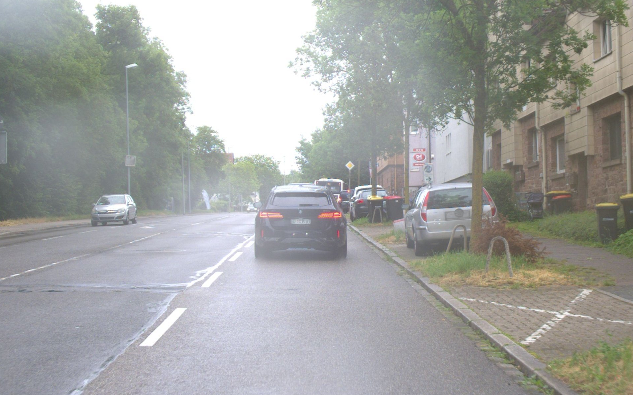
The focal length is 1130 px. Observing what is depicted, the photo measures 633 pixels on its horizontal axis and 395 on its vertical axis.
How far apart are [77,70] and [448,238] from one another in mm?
40209

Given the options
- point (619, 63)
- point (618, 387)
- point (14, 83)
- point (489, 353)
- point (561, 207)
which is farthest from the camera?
point (14, 83)

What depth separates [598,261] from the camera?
19231 mm

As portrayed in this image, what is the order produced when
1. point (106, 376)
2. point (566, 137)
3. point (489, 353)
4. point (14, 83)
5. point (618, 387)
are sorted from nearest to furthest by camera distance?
point (618, 387)
point (106, 376)
point (489, 353)
point (566, 137)
point (14, 83)

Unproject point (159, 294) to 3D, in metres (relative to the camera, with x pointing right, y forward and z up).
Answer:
(-2.09, 15.06, -1.28)

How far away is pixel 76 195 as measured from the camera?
67.4m

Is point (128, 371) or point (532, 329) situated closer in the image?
point (128, 371)

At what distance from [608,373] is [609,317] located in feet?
13.1

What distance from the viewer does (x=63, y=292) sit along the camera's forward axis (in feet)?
50.4

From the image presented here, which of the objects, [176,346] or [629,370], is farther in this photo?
[176,346]

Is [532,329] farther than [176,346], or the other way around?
[532,329]

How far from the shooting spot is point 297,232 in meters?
22.1

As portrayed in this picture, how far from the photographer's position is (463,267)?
17306 mm

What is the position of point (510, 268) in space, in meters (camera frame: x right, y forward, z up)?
(2.90, 16.99, -1.05)

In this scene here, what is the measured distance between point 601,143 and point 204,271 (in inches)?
619

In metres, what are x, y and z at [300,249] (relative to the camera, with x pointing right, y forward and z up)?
(-0.31, 22.13, -1.01)

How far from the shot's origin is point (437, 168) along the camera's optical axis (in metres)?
72.4

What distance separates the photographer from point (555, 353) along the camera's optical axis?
10.0 m

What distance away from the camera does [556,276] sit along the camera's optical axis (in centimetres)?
1637

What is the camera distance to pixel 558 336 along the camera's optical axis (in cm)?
1105

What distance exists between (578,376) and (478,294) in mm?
6830

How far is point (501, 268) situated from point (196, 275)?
4.97m

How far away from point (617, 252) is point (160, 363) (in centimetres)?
1414
